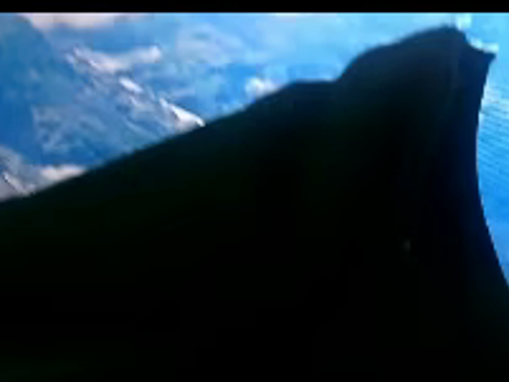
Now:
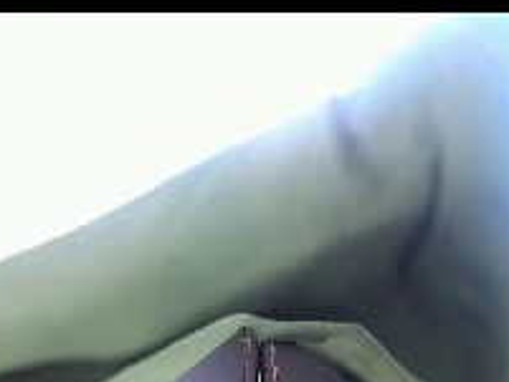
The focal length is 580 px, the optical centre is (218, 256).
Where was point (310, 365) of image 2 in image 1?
on the gripper
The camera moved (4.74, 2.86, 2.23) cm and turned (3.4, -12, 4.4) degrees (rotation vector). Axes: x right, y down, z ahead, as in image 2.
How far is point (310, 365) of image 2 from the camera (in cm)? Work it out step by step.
In image 1: it moves with the camera, so can't triangulate
Estimated depth ≈ 13.6 cm
